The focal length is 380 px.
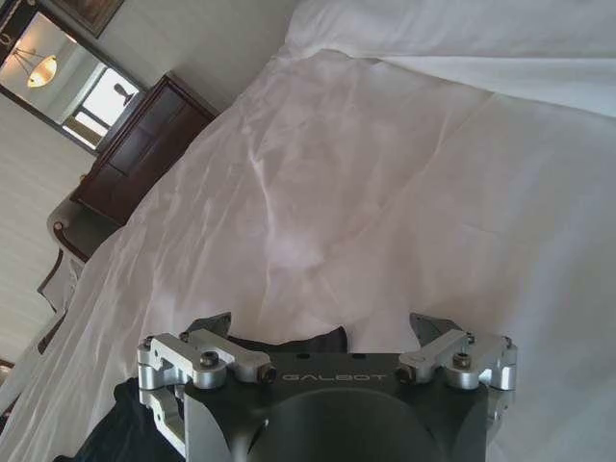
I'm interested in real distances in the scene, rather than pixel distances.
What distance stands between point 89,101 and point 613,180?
3.412 metres

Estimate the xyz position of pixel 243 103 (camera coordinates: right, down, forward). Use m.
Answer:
(-0.185, -0.410, 1.170)

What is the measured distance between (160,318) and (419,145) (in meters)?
0.395

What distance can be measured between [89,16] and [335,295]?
3286 millimetres

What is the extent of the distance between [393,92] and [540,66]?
179 mm

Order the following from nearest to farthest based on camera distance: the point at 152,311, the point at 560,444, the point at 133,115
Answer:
the point at 560,444
the point at 152,311
the point at 133,115

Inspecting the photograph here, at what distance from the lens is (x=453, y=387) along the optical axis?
0.113 metres

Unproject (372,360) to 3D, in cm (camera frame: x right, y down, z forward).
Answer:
(2.4, 4.3, 13.0)

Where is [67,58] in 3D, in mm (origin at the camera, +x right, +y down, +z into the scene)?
(-1730, -1300, 2738)

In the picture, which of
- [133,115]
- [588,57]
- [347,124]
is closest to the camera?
[588,57]

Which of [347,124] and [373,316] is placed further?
[347,124]

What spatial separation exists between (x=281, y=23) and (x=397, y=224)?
3.203 meters

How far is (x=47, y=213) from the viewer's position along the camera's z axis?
3194mm

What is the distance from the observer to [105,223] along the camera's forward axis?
308.4cm

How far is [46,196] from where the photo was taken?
3.136 meters

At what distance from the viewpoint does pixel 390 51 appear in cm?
42.6

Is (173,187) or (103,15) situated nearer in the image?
(173,187)

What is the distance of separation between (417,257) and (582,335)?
0.335 feet

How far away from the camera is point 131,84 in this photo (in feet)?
9.497

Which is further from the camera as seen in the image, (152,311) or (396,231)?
(152,311)

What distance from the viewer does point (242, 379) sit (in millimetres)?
117

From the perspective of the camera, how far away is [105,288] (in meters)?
0.949

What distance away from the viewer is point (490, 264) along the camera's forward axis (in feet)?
0.652
